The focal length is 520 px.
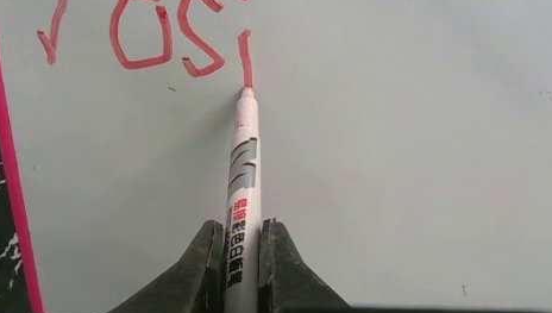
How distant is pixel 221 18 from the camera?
18.3 centimetres

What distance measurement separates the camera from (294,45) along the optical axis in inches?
7.54

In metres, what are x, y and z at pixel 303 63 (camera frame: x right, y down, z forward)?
(0.010, -0.035, 0.196)

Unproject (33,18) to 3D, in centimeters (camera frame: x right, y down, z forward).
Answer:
(-8.4, -4.8, 17.9)

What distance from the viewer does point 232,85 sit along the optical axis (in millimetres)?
200

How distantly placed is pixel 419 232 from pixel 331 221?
0.046 metres

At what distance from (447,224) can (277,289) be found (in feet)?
0.605

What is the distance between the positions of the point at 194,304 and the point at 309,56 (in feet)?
0.422

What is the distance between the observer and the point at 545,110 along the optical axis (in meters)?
0.214

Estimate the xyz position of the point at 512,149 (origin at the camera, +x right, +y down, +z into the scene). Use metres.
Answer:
(0.103, -0.003, 0.226)

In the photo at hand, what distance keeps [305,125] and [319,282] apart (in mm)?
122

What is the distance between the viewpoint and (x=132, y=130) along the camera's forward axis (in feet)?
0.692

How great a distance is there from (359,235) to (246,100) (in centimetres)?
10.2

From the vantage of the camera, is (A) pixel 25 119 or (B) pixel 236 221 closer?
(B) pixel 236 221

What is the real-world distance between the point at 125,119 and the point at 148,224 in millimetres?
59

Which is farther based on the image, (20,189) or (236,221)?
(20,189)

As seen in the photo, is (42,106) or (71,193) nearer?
(42,106)

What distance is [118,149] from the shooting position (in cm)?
21.6

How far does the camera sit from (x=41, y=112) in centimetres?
20.3

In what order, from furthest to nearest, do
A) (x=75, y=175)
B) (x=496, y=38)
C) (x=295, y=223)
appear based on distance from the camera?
(x=295, y=223), (x=75, y=175), (x=496, y=38)

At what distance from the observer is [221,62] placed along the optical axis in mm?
194

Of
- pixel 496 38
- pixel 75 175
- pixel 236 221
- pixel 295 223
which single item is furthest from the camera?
pixel 295 223

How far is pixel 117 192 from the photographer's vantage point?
23.1cm
